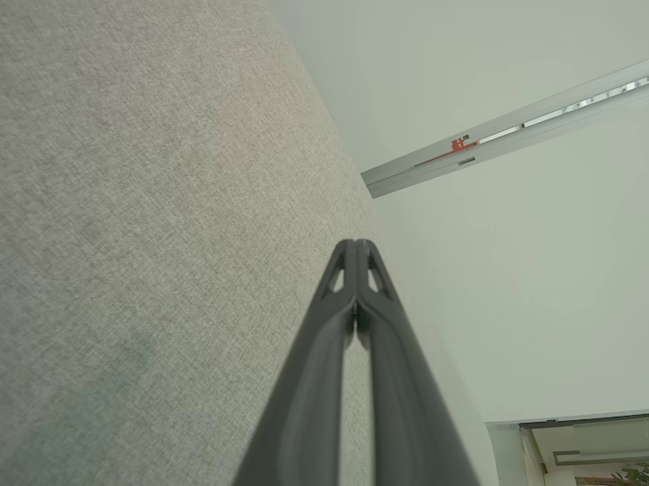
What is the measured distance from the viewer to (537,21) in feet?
1.664

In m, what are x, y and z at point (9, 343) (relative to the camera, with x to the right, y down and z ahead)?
(-0.105, 0.034, 0.112)

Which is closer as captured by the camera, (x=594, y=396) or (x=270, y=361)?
(x=270, y=361)

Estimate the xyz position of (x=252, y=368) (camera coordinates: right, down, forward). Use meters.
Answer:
(-0.040, 0.071, 0.191)

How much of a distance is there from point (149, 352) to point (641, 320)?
1012 millimetres

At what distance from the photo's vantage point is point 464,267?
2.677 ft

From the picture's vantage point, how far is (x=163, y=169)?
0.578 ft

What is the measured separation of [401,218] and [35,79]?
729 millimetres

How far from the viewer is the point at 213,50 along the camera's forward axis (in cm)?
23.8

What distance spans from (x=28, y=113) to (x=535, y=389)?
1.238 metres

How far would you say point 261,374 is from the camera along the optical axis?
19.4cm

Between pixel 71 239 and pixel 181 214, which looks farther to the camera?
pixel 181 214

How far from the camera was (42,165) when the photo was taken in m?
0.131

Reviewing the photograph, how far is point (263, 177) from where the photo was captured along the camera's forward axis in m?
0.243

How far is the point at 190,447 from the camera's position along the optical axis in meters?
0.153

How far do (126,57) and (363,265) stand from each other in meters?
0.180

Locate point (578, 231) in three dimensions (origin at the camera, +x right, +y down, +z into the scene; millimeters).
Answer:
(556, -24, 677)

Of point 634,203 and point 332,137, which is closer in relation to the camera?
point 332,137

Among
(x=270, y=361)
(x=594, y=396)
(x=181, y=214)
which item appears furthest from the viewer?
(x=594, y=396)

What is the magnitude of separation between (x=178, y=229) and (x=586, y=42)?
69.4 cm

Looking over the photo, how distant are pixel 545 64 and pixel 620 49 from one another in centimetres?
11.4

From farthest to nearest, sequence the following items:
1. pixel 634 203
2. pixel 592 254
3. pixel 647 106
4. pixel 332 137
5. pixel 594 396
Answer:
pixel 594 396, pixel 592 254, pixel 634 203, pixel 647 106, pixel 332 137

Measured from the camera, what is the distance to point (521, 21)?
1.688 feet
